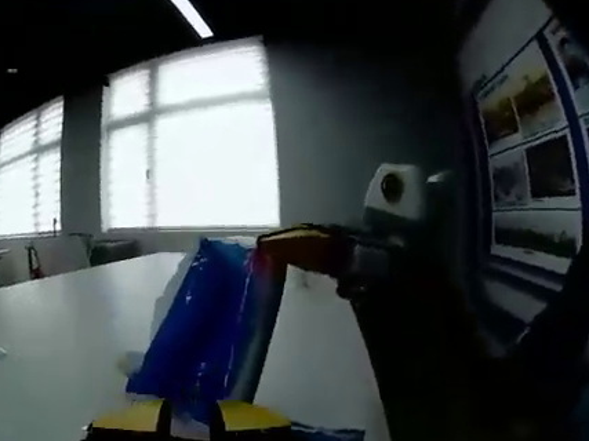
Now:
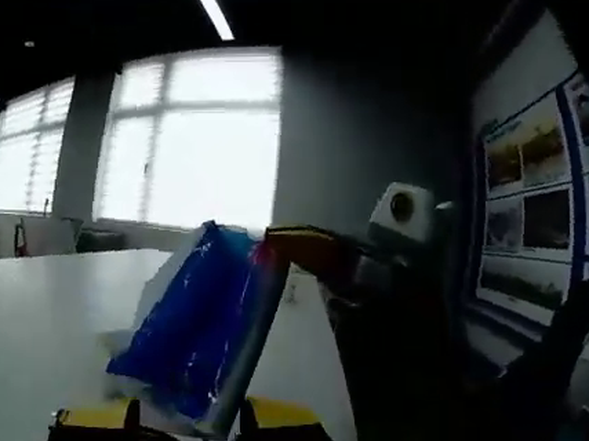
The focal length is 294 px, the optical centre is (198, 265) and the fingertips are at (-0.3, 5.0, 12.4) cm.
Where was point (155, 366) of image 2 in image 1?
[167, 380]
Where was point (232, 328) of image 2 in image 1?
[235, 336]
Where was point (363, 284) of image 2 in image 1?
[362, 273]
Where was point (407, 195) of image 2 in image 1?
[396, 174]
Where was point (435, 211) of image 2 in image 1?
[426, 186]
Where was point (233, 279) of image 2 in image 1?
[232, 288]
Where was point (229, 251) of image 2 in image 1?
[226, 262]
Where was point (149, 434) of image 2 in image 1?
[175, 437]
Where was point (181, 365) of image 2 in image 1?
[191, 376]
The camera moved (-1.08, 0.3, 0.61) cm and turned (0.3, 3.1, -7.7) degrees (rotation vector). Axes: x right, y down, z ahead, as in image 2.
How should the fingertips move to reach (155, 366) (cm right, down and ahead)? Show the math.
In image 1: (167, 380)
Lens distortion: small
With the camera's turn undone = (167, 380) rotated by (-0.3, -3.1, 7.7) degrees = (135, 376)
Shift in x = 135 - 155 = -20 px
Pixels from centre = 135 - 198 = -63 px
Depth = (focal length * move right - pixels from centre * move ahead) / shift = (294 * (-1.08) - (-63) * 0.61) / (-20) = (-317.52 - (-38.43)) / (-20) = -279.09 / (-20) = 14.0 cm
Right of the camera ≈ -2.2 cm
Down from the camera ≈ 5.1 cm
From the fingertips = (right, down, depth) - fingertips = (-2.2, 5.1, 14.0) - (-0.3, 5.0, 12.4) = (-1.9, 0.1, 1.6) cm
Between the fingers? no
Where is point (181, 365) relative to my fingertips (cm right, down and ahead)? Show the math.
In image 1: (191, 376)
Lens distortion: small
With the camera's turn undone = (191, 376) rotated by (-0.3, -3.1, 7.7) degrees = (160, 375)
Shift in x = 160 - 181 = -21 px
Pixels from centre = 160 - 198 = -38 px
Depth = (focal length * move right - pixels from centre * move ahead) / shift = (294 * (-1.08) - (-38) * 0.61) / (-21) = (-317.52 - (-23.18)) / (-21) = -294.34 / (-21) = 14.0 cm
Right of the camera ≈ -0.8 cm
Down from the camera ≈ 5.0 cm
From the fingertips = (right, down, depth) - fingertips = (-0.8, 5.0, 14.0) - (-0.3, 5.0, 12.4) = (-0.5, 0.0, 1.6) cm
Between the fingers? no
